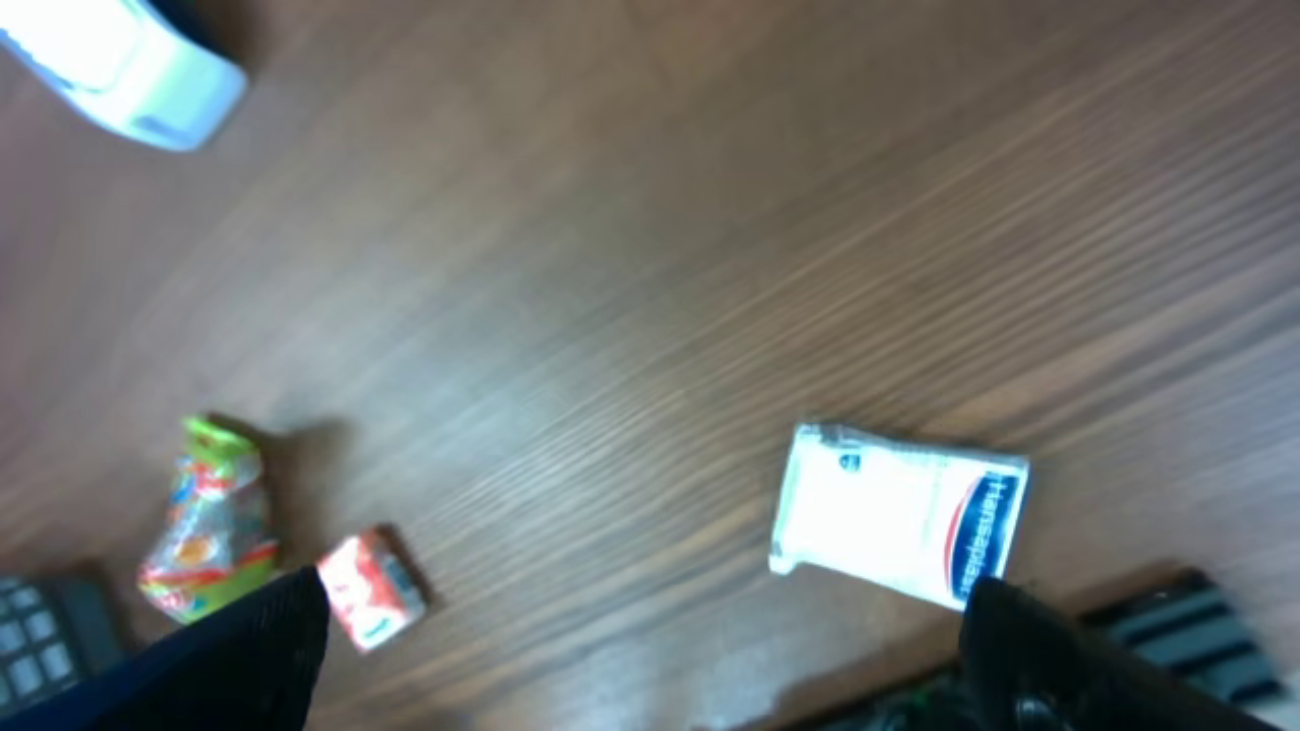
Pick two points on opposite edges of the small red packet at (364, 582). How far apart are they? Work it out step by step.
Physical span ≈ 7.2 cm
Edges: (339, 545), (397, 631)
Apparent span = √((397 − 339)² + (631 − 545)²) = 104 px
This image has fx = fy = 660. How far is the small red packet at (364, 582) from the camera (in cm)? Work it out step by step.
Distance from the camera = focal length × physical span / apparent span = 660 × 7.2 / 104 = 45.7 cm
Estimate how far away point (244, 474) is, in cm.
48.9
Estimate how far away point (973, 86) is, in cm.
33.2
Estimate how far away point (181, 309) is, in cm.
53.1
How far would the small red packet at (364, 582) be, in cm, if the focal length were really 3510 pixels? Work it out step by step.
Distance from the camera = focal length × physical span / apparent span = 3510 × 7.2 / 104 = 243.0 cm
